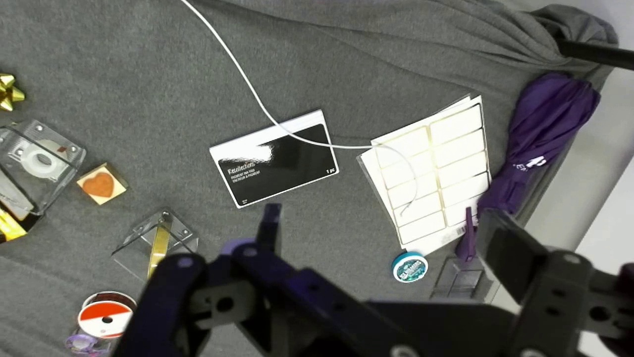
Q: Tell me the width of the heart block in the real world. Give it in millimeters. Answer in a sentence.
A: The real width of the heart block is roughly 54 mm.
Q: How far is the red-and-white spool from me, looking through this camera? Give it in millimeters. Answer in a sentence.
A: The image puts the red-and-white spool at a depth of 709 mm.
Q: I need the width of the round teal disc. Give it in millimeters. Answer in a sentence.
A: The round teal disc has a width of 84 mm.
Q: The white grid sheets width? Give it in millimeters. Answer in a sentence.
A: Edge to edge, the white grid sheets span 226 mm.
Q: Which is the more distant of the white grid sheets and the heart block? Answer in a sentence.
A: Of the white grid sheets and the heart block, the more remote from the camera is the white grid sheets.
